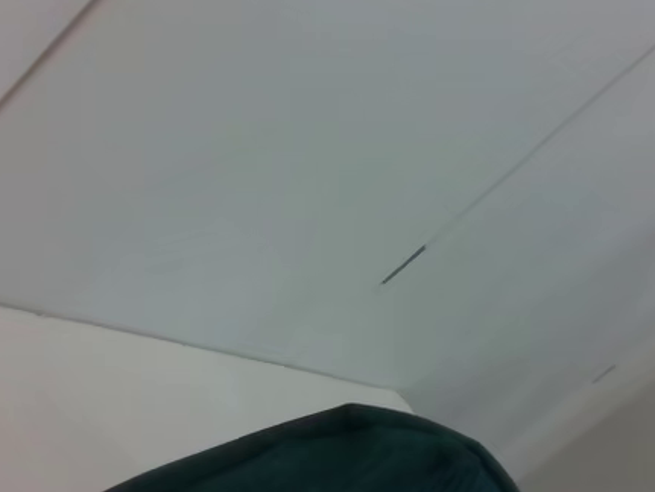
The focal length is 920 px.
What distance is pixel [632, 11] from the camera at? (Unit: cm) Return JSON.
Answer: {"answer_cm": 59.6}
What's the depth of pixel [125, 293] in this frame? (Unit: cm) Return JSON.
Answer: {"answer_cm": 54.2}
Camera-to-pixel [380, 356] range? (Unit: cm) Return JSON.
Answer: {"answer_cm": 83.9}
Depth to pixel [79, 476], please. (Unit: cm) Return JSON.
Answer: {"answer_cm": 44.1}
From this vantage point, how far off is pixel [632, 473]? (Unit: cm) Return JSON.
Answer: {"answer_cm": 157.0}
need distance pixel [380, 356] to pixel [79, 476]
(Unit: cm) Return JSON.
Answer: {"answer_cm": 43.2}
